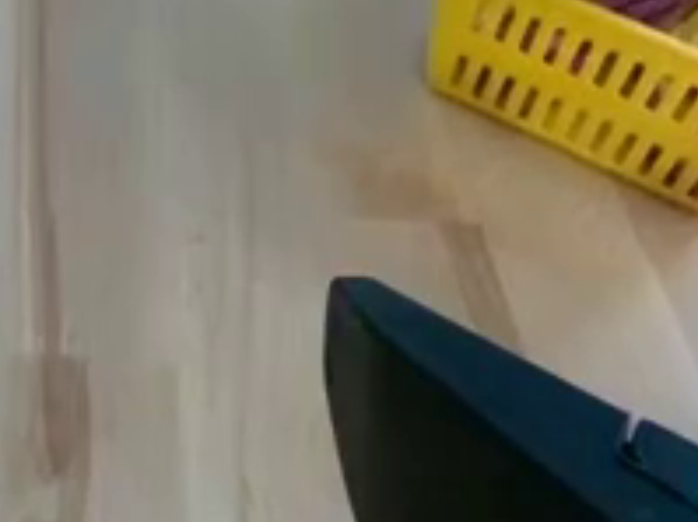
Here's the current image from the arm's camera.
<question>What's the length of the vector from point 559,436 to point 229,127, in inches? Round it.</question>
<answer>10 in</answer>
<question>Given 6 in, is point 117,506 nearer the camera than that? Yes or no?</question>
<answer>No</answer>
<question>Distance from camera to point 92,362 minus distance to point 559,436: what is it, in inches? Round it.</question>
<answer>7 in</answer>
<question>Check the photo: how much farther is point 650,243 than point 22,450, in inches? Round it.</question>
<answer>4 in</answer>
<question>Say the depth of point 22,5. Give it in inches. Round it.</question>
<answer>13 in</answer>
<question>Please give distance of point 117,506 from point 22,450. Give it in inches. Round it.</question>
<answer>1 in</answer>
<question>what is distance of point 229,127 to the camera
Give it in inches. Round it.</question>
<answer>13 in</answer>
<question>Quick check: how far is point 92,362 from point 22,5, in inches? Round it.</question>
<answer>5 in</answer>
